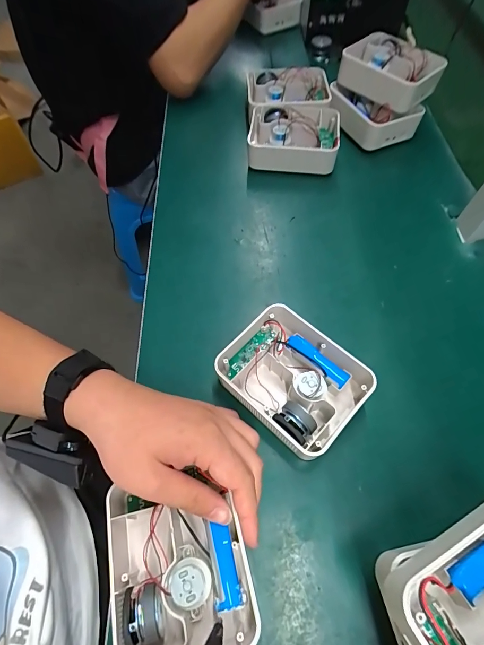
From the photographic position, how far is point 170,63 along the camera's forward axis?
1.853ft

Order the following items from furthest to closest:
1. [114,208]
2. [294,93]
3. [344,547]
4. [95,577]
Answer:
[114,208] > [294,93] > [95,577] > [344,547]

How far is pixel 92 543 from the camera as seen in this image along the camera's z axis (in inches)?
14.86

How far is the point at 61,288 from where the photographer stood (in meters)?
1.376

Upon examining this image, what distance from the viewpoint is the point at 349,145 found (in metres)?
0.526

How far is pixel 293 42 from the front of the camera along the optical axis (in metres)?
0.774

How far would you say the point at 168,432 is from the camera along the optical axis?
25.8cm

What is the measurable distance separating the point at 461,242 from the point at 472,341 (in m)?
0.141

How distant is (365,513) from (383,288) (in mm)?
248

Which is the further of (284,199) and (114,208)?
(114,208)

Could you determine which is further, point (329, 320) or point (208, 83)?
point (208, 83)

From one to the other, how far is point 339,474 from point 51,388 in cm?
25.9

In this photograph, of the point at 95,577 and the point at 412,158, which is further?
the point at 412,158

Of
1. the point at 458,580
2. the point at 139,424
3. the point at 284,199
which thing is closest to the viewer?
the point at 458,580

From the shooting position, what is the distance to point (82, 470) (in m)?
0.280

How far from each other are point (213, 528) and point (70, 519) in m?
0.208

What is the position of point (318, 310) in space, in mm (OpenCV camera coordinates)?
(90, -15, 404)

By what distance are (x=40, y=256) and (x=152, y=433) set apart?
144.3cm

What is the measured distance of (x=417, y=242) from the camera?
0.448 meters

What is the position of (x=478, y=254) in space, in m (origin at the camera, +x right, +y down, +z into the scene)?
(0.296, -0.085, 0.430)

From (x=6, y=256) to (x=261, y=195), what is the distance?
1.427 meters

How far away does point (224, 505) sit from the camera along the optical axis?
0.887 feet

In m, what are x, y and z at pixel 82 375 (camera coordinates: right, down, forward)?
(-0.129, 0.043, 0.278)
